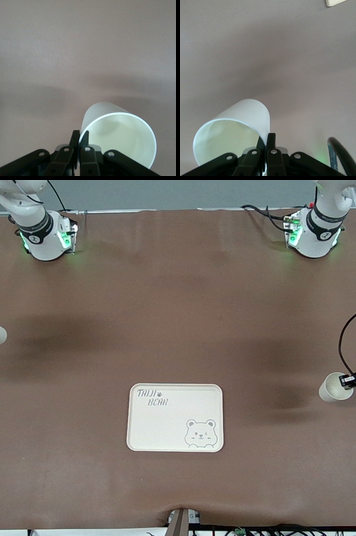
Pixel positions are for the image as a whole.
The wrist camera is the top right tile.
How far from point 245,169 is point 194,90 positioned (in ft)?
1.18

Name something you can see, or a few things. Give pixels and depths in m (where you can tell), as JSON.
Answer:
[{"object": "tray", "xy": [336, 2]}, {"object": "white cup", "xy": [235, 128], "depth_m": 0.231}]

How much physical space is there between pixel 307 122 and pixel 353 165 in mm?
346

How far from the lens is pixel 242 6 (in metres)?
0.28

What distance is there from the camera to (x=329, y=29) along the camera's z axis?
289 mm

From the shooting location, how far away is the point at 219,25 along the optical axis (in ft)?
1.00

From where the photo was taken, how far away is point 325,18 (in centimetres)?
27.9

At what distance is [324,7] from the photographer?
10.63 inches

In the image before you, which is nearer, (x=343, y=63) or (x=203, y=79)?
(x=343, y=63)

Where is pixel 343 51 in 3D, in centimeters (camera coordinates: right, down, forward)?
(17.0, -8.2, 30.8)

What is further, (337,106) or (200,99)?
(200,99)

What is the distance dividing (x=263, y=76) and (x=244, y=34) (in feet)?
0.35

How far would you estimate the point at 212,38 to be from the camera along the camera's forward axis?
32.1cm

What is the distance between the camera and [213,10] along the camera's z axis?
0.958 ft

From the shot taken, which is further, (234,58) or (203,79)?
(203,79)

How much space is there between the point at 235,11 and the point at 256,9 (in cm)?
4.3

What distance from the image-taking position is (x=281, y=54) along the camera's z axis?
325 mm

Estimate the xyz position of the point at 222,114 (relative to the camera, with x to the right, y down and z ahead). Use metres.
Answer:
(-0.053, 0.031, 0.167)
